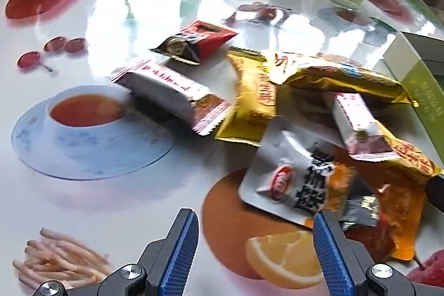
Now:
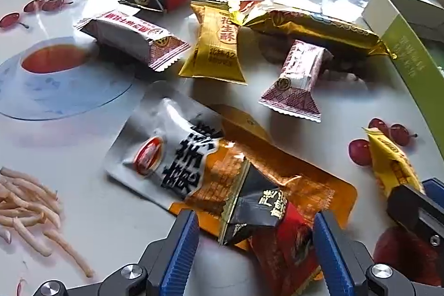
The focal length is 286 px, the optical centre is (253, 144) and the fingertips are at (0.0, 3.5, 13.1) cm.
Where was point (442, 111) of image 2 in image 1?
out of view
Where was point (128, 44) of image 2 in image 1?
[168, 102]
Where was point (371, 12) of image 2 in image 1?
[392, 56]
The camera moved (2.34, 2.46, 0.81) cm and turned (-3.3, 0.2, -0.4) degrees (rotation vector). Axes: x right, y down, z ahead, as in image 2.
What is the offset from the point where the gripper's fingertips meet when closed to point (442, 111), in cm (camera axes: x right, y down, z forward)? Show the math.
Same point in image 1: out of view, so can't triangulate
Depth ≈ 18.2 cm
Right of the camera ≈ 14.4 cm
Down from the camera ≈ -2.5 cm
Offset = (right, down, depth) - fingertips = (14.4, -2.5, 18.2) - (0.0, 3.5, 13.1) = (14.4, -6.0, 5.1) cm
Is that point where the fingertips would close? no
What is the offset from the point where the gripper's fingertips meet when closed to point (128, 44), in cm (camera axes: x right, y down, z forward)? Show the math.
Same point in image 1: (168, 102)
Lens distortion: too large to triangulate
Depth ≈ 14.8 cm
Right of the camera ≈ -7.3 cm
Down from the camera ≈ -5.8 cm
Offset = (right, down, depth) - fingertips = (-7.3, -5.8, 14.8) - (0.0, 3.5, 13.1) = (-7.3, -9.3, 1.7) cm
Is that point where the fingertips would close? no
